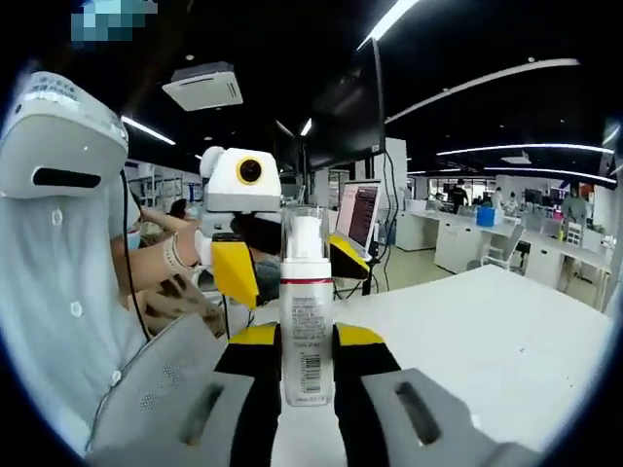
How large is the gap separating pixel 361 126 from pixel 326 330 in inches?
20.37

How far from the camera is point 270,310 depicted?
56.1cm

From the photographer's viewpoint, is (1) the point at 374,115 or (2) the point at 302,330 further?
(1) the point at 374,115

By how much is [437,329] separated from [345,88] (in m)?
0.764

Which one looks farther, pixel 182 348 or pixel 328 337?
pixel 182 348

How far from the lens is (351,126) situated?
53.3cm

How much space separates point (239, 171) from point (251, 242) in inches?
2.78

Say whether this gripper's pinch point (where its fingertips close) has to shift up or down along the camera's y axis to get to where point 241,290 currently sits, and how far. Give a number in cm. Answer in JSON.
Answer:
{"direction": "up", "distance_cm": 2.1}

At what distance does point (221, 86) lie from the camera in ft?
6.200

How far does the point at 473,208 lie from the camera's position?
2973 mm

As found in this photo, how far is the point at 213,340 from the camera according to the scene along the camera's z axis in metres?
0.278

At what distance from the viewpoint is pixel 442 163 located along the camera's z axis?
178.94 inches

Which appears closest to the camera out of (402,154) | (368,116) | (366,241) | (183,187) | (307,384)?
(307,384)

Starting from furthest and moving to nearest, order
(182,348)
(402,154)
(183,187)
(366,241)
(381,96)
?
(183,187)
(402,154)
(366,241)
(381,96)
(182,348)

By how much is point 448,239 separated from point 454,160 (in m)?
3.446

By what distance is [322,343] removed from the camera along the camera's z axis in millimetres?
98

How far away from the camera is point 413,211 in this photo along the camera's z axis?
327.3 cm

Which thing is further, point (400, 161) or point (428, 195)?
point (428, 195)

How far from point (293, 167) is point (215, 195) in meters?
1.589

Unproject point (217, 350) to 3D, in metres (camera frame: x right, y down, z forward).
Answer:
(-0.151, 0.195, 0.276)

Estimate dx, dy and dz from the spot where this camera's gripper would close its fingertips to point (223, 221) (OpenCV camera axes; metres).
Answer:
(-0.087, -0.066, 0.043)

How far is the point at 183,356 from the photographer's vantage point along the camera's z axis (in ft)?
0.685

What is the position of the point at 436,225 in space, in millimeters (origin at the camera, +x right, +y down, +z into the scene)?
(2311, -150, 3208)

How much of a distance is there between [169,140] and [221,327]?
472.1cm

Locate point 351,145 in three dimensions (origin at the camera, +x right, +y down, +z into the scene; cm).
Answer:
(12.4, -25.5, 54.8)

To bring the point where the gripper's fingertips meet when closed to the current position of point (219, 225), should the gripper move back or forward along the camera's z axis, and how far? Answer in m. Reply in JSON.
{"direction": "forward", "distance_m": 0.039}

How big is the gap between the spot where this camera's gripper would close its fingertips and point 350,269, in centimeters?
3.8
